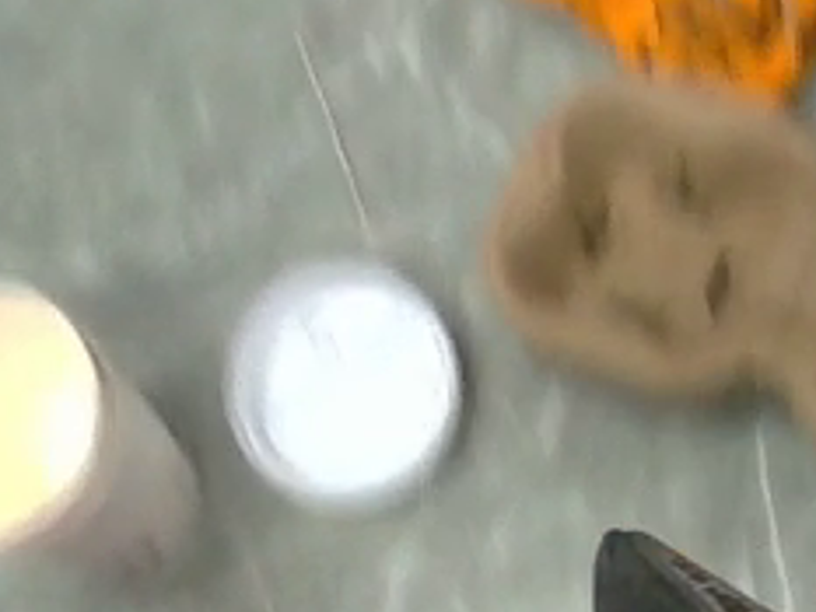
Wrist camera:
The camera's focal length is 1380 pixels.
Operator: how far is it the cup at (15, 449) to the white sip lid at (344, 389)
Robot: 5.7 in
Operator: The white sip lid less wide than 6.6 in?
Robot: yes
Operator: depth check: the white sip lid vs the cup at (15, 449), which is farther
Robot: the white sip lid
